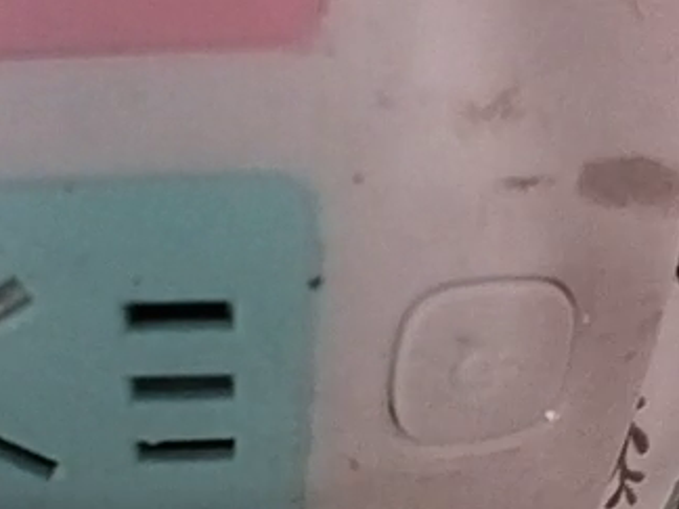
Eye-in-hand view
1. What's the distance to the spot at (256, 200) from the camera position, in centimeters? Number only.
4.7
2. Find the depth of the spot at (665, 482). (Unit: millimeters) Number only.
118
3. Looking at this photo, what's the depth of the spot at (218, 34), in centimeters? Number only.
4.2
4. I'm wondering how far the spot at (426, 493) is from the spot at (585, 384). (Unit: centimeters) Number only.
1.7
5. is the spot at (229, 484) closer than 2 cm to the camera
no
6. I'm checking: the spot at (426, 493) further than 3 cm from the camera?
yes
